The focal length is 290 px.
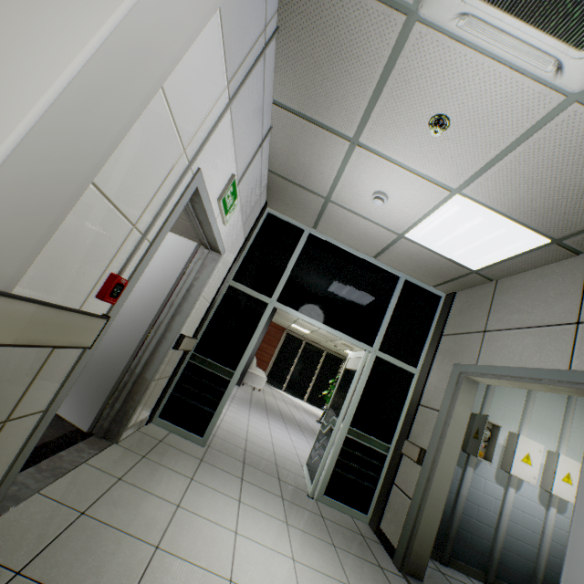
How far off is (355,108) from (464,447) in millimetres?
4144

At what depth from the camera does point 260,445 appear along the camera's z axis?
15.6ft

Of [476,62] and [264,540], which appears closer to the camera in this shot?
[476,62]

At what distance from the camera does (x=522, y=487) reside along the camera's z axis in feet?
12.7

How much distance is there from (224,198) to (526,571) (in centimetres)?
567

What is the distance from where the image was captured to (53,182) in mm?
911

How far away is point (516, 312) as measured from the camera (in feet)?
9.89

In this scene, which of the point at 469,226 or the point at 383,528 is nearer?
the point at 469,226

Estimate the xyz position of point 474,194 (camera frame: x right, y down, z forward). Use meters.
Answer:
(1.58, -0.84, 2.52)

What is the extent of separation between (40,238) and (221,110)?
1.29m

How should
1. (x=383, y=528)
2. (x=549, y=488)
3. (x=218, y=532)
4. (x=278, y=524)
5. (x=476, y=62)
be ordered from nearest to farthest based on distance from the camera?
1. (x=476, y=62)
2. (x=218, y=532)
3. (x=278, y=524)
4. (x=383, y=528)
5. (x=549, y=488)

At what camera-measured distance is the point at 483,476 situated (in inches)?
151

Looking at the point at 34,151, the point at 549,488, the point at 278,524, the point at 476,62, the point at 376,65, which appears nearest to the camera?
the point at 34,151

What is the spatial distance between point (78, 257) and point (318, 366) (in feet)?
54.7

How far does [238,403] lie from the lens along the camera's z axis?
7.28 m

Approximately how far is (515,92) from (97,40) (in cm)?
212

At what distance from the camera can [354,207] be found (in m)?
3.44

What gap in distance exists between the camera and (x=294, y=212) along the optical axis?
416cm

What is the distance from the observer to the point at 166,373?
3.38m

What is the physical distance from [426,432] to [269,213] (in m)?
3.57

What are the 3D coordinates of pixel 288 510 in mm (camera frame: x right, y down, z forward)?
(-33, 2286, 3055)

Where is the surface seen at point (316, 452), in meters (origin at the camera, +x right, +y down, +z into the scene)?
(0.36, 2.38, 4.33)

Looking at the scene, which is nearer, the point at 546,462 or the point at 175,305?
the point at 175,305
